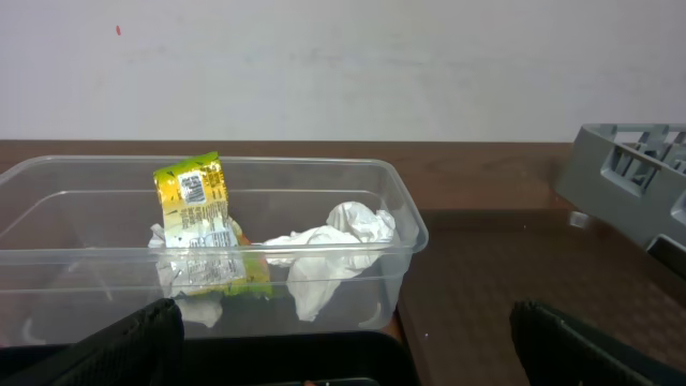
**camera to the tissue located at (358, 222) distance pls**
about 31 cm

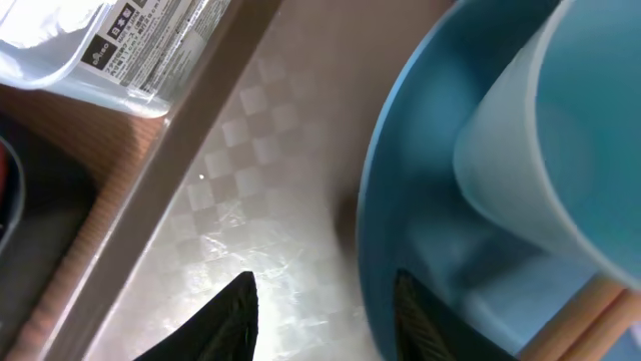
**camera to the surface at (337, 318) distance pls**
about 15 cm

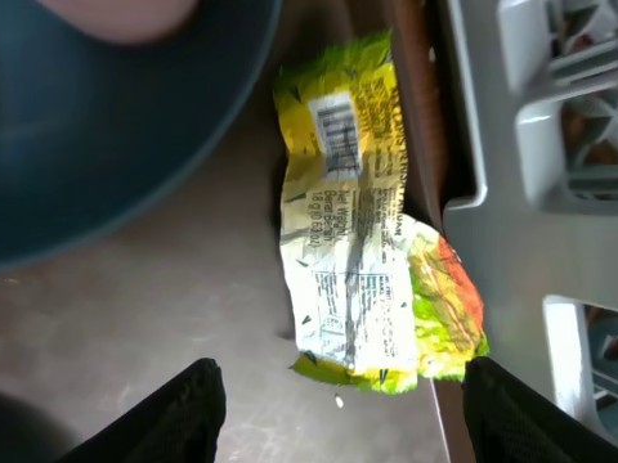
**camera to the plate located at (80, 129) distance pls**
about 16 cm

